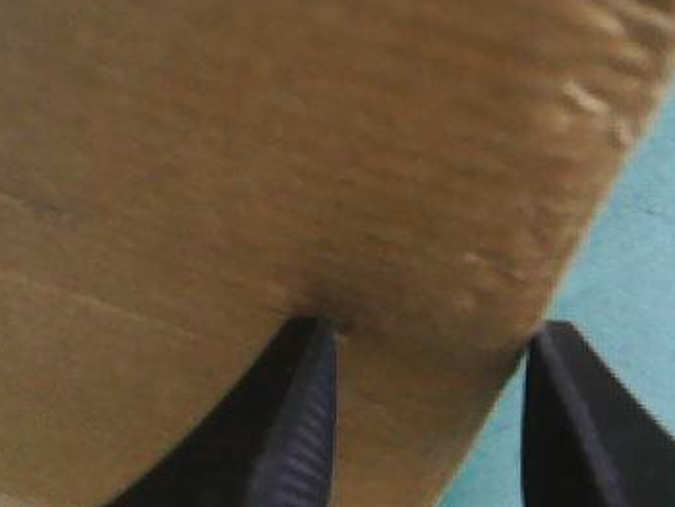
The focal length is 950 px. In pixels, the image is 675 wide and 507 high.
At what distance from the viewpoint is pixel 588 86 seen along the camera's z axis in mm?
82

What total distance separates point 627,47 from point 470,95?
0.051ft

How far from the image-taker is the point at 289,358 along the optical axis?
0.108m

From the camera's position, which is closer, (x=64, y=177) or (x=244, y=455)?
(x=244, y=455)

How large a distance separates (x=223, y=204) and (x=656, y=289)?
166 millimetres

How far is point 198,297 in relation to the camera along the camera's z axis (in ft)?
0.428

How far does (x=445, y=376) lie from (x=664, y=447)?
0.041 metres

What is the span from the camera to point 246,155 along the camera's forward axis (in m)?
0.104

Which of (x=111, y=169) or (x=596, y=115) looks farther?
(x=111, y=169)

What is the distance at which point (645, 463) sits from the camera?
8.7 centimetres

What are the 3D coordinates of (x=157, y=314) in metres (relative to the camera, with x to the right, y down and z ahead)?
(-0.025, 0.008, 0.137)

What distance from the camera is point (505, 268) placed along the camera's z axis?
106 mm

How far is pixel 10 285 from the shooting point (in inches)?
5.51

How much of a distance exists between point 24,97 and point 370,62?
0.043m

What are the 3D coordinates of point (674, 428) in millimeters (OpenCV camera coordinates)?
(83, 43, 236)

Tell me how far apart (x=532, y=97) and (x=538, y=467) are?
45 mm

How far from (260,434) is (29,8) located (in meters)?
0.047

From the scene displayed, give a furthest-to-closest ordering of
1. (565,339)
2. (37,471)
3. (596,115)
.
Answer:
(37,471)
(565,339)
(596,115)

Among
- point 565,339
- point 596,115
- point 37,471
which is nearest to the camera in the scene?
point 596,115

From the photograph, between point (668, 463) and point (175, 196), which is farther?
point (175, 196)

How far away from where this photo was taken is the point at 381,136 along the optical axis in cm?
9.5

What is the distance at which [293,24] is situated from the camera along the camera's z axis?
0.087 m

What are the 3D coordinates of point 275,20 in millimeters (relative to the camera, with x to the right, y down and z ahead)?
(-6, -21, 87)
